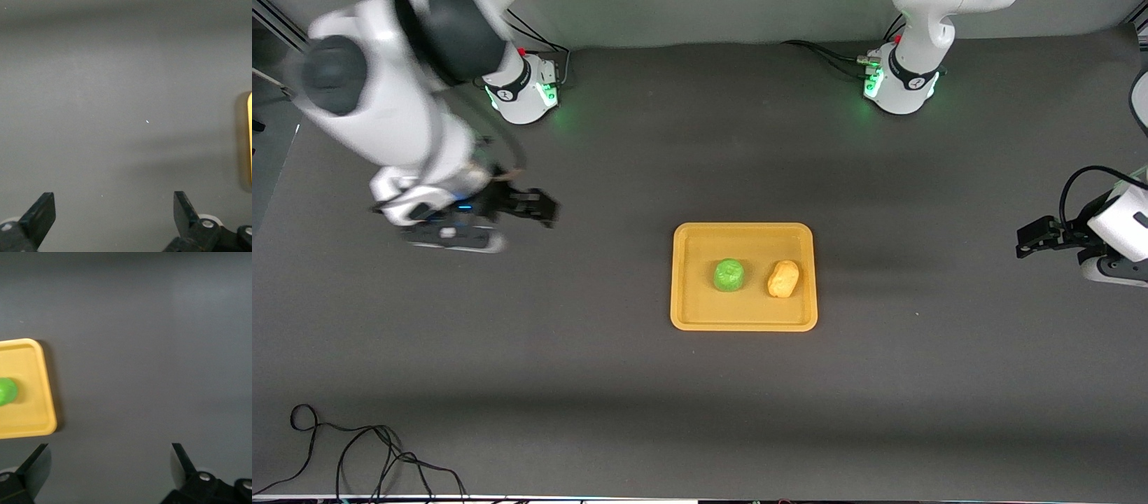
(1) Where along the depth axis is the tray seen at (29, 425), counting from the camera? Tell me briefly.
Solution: 575 mm, roughly.
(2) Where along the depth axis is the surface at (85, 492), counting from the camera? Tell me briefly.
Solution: 623 mm, roughly.
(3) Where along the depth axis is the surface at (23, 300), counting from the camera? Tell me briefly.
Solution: 510 mm, roughly.
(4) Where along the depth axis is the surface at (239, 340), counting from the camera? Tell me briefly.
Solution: 529 mm, roughly.
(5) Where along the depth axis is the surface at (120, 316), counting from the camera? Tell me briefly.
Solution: 518 mm, roughly.
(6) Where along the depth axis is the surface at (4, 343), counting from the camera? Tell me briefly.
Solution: 506 mm, roughly.
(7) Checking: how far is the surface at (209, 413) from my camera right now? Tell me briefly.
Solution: Close to 569 mm.
